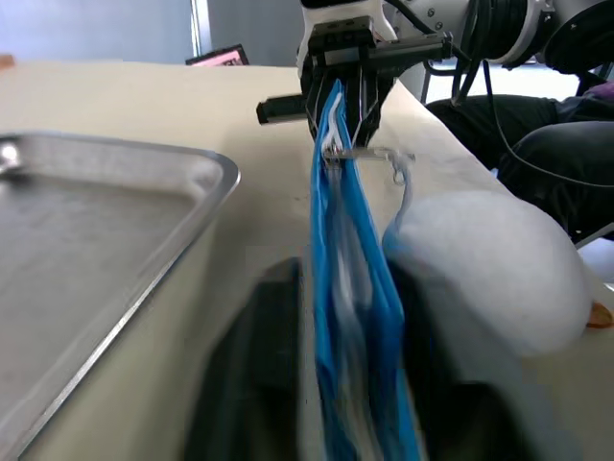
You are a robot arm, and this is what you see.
1. Find the depth of pixel <143, 219>. [cm] Number only.
22.8
2. Pixel <325, 129> and pixel <144, 230>: which is further from the camera?
pixel <144, 230>
3. Checking: how far is pixel <386, 394> from my camera right now? [cm] Number only.
7.2
4. Work out whether pixel <358, 181> or pixel <121, 261> is the more distant one.
pixel <121, 261>
